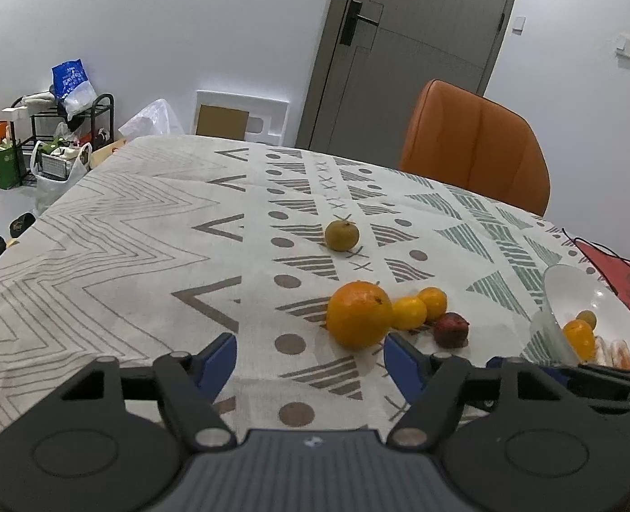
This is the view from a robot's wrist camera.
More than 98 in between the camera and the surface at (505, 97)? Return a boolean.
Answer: false
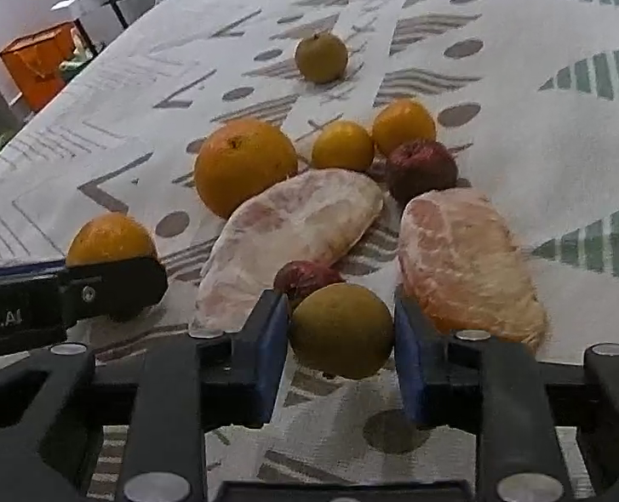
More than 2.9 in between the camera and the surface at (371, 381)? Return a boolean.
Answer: true
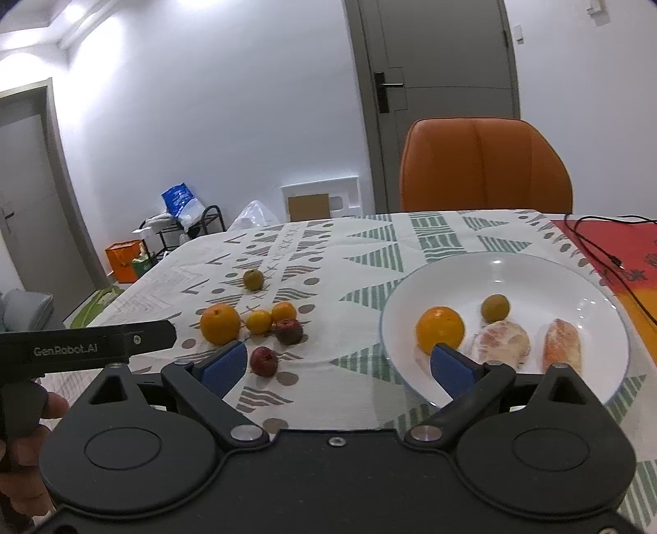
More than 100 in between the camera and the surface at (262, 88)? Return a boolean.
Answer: false
